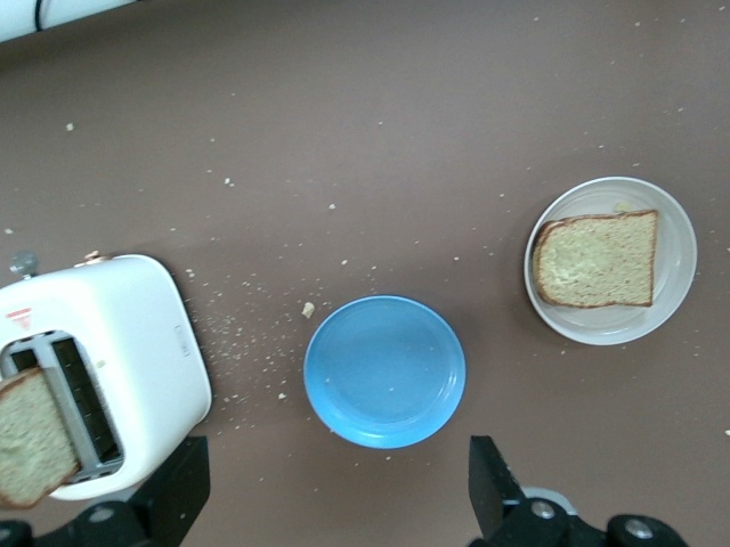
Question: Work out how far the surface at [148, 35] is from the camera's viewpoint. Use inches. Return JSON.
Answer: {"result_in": 20.1}

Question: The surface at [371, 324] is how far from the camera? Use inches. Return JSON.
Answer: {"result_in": 21.5}

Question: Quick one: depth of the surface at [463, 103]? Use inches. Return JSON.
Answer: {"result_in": 20.1}

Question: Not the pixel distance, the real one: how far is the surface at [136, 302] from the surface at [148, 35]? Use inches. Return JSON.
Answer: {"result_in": 12.3}

